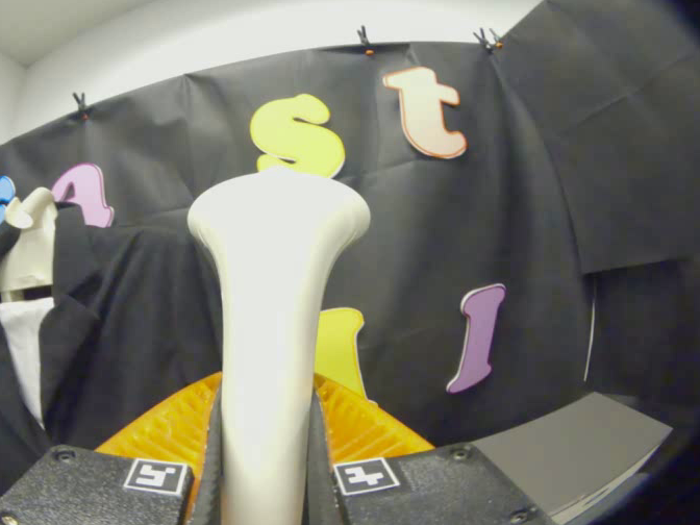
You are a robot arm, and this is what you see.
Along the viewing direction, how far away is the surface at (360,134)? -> 66.3 centimetres
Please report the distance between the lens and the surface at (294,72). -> 64.8 centimetres
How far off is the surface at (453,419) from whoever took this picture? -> 69.6 centimetres
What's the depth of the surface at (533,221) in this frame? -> 68.4 centimetres
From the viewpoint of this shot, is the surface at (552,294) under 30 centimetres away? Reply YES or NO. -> NO
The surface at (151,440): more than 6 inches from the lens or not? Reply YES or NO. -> NO
